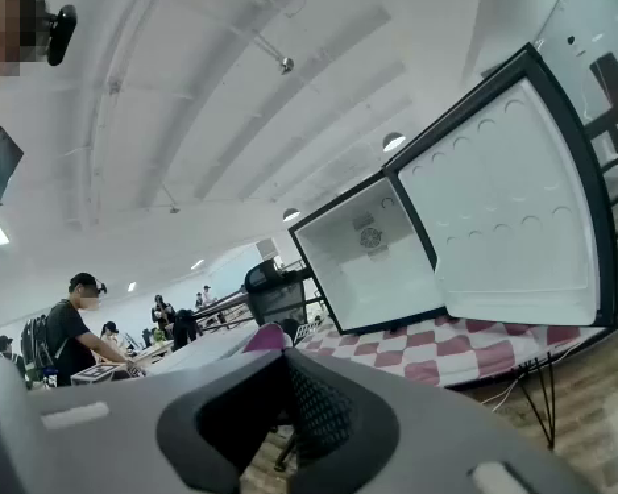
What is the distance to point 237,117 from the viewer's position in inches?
117.49

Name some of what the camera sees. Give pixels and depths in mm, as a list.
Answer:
- fridge [372, 253]: 858 mm

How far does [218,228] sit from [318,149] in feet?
10.804

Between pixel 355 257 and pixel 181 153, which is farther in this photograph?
pixel 181 153

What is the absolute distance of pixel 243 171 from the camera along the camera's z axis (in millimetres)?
4380

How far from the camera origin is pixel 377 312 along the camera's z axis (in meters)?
0.734

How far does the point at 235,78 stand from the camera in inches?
89.49

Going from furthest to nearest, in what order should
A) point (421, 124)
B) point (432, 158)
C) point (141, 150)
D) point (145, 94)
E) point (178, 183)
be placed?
point (421, 124)
point (178, 183)
point (141, 150)
point (145, 94)
point (432, 158)

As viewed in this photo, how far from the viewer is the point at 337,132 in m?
4.423

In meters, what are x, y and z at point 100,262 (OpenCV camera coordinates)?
(-4.539, 0.298, 3.010)

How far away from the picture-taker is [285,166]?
192.08 inches

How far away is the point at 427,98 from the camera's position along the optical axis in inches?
143.96

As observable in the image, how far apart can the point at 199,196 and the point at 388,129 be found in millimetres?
4816

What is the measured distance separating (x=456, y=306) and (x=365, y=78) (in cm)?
439.8

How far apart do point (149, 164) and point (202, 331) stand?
3010 mm

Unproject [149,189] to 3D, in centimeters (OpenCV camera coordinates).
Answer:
(-316.6, -121.8, 320.4)

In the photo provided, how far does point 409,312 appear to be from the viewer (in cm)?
63.2

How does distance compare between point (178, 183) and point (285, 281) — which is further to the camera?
point (178, 183)
